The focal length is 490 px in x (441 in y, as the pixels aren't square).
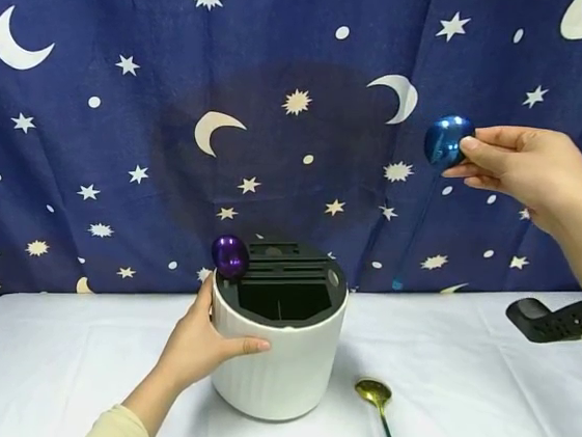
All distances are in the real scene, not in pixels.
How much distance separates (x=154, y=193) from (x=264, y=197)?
14.6cm

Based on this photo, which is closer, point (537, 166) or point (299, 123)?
point (537, 166)

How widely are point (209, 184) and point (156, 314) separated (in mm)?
285

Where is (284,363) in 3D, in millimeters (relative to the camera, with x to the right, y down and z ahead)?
(-9, 172, 543)

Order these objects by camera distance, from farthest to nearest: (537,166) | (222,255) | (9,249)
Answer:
(9,249)
(222,255)
(537,166)

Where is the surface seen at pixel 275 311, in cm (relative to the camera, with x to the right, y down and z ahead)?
(-1.9, 11.7, 56.7)

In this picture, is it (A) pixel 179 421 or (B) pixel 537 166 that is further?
(A) pixel 179 421

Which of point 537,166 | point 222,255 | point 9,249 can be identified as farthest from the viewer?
point 9,249

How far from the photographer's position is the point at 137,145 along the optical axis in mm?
578

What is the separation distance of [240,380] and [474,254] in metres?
0.401

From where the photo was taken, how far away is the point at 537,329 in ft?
1.365

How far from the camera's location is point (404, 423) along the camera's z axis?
2.171ft

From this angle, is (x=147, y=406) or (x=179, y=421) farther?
(x=179, y=421)

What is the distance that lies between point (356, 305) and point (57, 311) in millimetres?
473

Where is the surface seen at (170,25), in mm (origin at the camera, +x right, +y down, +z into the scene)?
(-116, -213, 463)

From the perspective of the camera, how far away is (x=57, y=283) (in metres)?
0.745

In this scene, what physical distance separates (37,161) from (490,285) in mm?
706

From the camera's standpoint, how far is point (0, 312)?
70.6 centimetres

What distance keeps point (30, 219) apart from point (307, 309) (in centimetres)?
40.9

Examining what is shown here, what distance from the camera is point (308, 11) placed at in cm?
49.7

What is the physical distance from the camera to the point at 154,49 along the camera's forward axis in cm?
48.5

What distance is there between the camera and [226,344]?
507 millimetres

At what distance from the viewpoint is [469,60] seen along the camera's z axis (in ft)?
1.758
